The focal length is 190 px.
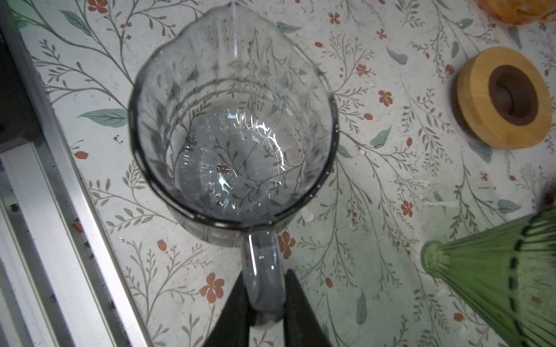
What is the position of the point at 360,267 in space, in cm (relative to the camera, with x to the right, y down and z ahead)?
(8.1, 8.1, 17.1)

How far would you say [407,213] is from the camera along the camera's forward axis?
0.185 meters

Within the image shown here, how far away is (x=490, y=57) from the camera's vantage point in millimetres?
196

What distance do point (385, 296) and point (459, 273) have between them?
58 millimetres

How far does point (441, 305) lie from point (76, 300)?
297 millimetres

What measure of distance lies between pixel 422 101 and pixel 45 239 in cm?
34.7

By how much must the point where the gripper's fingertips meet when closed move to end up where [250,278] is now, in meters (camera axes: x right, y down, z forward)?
(-0.005, -0.013, -0.022)

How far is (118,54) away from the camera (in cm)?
16.2

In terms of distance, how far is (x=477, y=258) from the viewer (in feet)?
0.408

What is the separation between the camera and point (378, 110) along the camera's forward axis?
0.196 meters

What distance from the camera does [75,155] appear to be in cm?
14.7

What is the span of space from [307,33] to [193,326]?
259 mm

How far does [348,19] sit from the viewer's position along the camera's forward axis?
205 millimetres

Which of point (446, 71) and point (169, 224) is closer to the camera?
point (169, 224)

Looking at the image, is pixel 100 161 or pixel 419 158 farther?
pixel 419 158

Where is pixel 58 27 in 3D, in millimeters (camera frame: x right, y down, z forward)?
(-169, -107, 157)

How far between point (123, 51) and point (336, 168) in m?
0.206

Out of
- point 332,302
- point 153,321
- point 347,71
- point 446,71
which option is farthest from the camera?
point 446,71

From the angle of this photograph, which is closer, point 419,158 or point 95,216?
point 95,216

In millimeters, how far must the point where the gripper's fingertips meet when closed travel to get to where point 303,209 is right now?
83

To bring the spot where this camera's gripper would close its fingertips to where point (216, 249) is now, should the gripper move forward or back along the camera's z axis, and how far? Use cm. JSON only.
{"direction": "forward", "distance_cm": 6.0}

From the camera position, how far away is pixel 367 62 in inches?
7.95

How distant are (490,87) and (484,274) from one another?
0.176 meters

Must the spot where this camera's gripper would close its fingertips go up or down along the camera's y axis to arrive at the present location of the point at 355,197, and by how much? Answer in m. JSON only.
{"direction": "up", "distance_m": 0.026}

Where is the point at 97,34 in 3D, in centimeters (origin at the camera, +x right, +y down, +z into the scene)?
(-14.1, -10.5, 16.1)

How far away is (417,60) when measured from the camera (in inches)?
8.39

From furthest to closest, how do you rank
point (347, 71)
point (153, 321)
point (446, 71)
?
point (446, 71)
point (347, 71)
point (153, 321)
